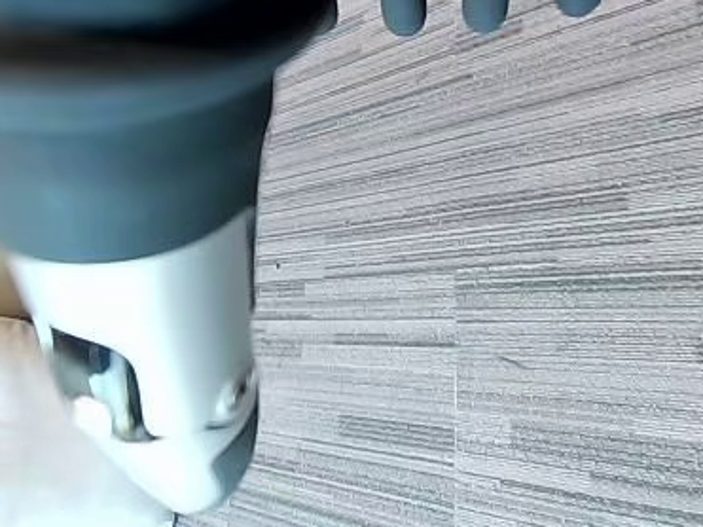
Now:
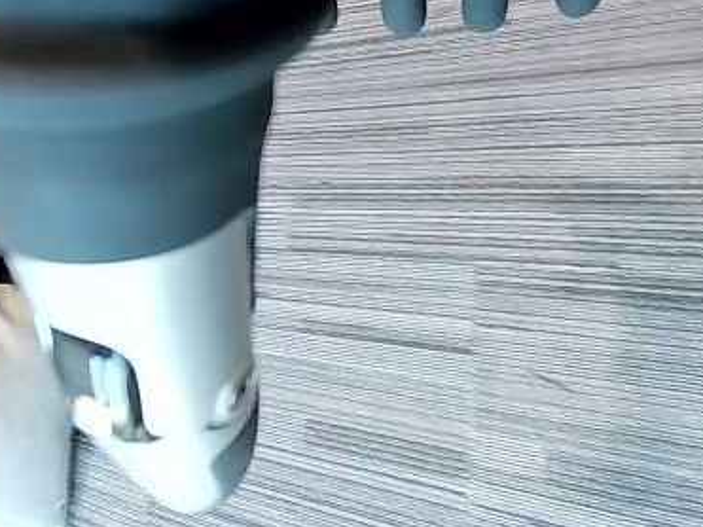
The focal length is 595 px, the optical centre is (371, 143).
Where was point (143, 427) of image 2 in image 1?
on the gripper
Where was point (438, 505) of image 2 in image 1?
[434, 475]
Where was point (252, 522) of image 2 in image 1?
[304, 505]
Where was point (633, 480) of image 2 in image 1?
[576, 438]
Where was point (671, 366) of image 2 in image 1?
[599, 338]
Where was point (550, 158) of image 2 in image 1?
[499, 179]
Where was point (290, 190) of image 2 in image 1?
[320, 230]
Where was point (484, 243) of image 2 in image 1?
[460, 254]
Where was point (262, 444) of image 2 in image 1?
[309, 439]
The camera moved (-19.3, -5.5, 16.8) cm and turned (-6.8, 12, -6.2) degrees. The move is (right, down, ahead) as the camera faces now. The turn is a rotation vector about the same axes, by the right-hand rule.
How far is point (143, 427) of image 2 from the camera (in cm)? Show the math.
In image 1: it moves with the camera, so can't triangulate
Depth by eye ~ 9.2 cm
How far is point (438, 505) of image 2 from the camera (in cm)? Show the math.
In image 1: (434, 475)
Lens distortion: small
With the camera's turn undone = (434, 475) rotated by (6.8, -12, 6.2) degrees = (278, 387)
Shift in x = 278 - 438 = -160 px
Pixels from centre = 278 - 371 = -93 px
Depth = (focal length * move right - pixels from centre * move ahead) / shift = (595 * (-19.3) - (-93) * 16.8) / (-160) = (-11483.5 - (-1562.4)) / (-160) = -9921.1 / (-160) = 62.0 cm
